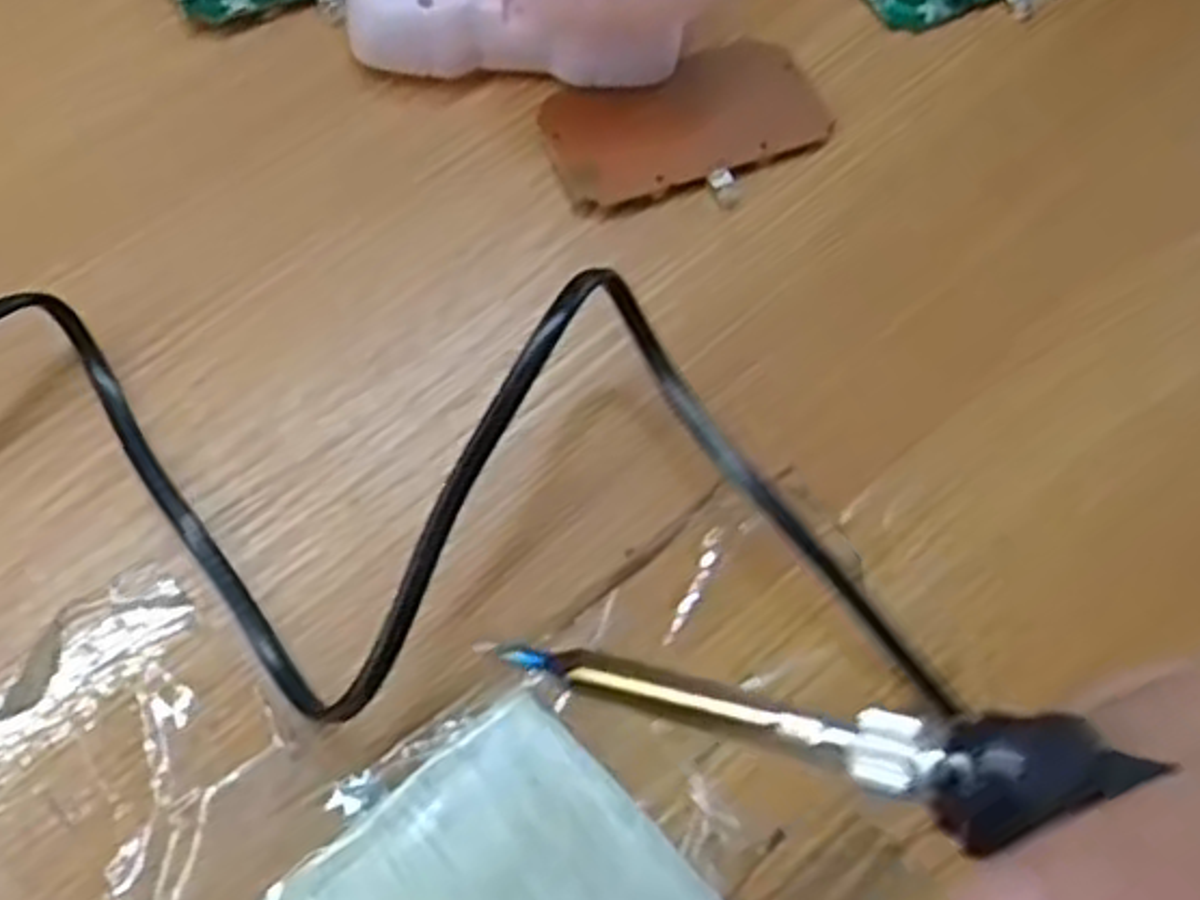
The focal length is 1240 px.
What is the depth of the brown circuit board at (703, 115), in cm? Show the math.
Endpoints: (550, 162), (814, 86)
Real size ≈ 7.1 cm
Size in pixels = √((814 − 550)² + (162 − 86)²) = 275 px
Distance from the camera = focal length × real size / size in pixels = 1240 × 7.1 / 275 = 32.0 cm
